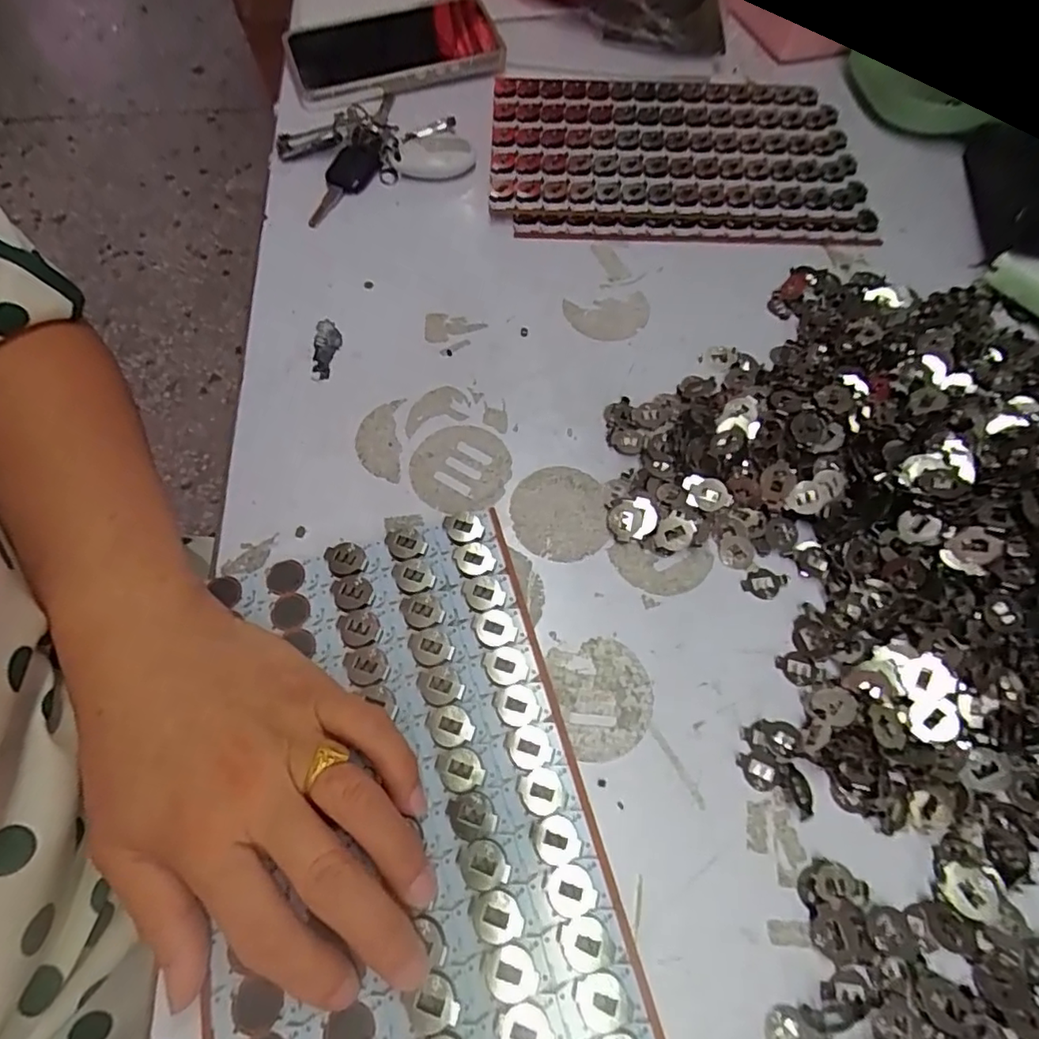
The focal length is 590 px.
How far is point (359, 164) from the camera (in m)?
0.422
